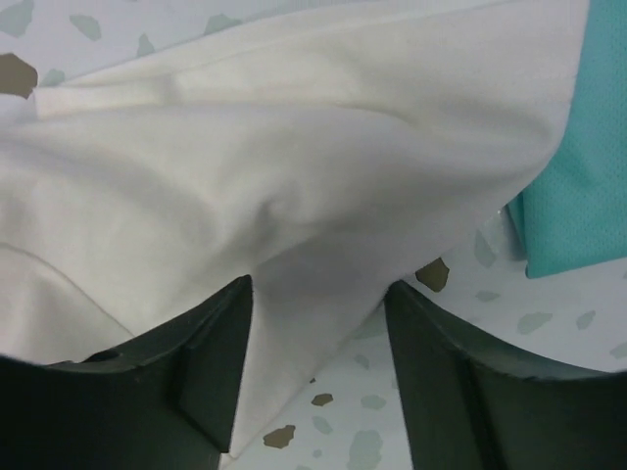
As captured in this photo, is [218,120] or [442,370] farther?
[218,120]

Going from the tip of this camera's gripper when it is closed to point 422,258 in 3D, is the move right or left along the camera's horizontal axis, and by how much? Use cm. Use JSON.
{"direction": "right", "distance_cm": 3.9}

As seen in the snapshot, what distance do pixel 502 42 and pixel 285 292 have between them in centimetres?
11.0

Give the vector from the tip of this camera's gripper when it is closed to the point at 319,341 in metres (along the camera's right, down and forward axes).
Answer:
(0.001, 0.023, 0.008)

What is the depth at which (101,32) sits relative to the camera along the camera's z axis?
136mm

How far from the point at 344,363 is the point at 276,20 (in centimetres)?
13.4

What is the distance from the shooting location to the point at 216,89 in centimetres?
13.5

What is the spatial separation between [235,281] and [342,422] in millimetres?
87

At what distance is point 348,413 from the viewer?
17.3 centimetres

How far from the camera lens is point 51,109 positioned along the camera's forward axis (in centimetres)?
14.5

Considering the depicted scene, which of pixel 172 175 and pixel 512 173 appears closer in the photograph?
pixel 512 173

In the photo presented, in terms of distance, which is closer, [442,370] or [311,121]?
[442,370]

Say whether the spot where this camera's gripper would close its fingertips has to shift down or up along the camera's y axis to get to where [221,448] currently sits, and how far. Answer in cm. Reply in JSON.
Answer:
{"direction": "down", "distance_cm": 4.0}

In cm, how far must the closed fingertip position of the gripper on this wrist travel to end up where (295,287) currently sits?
0.9

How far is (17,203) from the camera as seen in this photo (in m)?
0.14

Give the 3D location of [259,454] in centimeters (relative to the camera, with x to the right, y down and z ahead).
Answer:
(-3.0, 10.4, 18.7)

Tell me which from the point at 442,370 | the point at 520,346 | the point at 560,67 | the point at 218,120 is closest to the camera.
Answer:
the point at 442,370

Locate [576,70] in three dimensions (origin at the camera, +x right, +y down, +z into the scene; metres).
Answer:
(0.071, -0.047, 0.106)

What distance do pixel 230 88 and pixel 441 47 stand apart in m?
0.07

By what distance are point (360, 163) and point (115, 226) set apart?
0.10m

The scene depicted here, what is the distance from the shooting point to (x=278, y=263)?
14.7cm

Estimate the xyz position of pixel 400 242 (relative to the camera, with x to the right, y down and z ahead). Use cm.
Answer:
(2.8, 0.0, 13.8)

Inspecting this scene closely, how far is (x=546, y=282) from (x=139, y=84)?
166 millimetres

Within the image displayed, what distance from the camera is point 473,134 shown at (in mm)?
119

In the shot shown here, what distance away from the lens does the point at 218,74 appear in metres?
0.13

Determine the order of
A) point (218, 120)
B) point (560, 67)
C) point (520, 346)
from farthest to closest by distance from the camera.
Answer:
point (520, 346), point (218, 120), point (560, 67)

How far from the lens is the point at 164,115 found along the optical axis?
0.14 m
